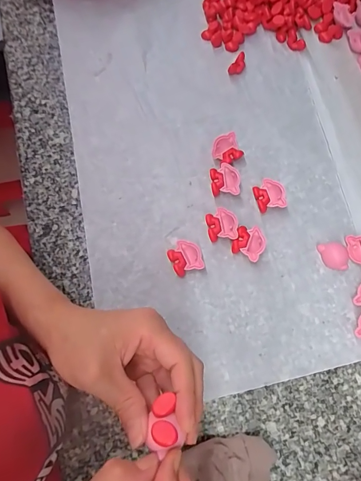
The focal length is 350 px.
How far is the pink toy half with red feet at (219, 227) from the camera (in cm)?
38.4
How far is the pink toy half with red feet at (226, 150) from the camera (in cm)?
40.6
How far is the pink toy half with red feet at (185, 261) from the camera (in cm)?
37.3
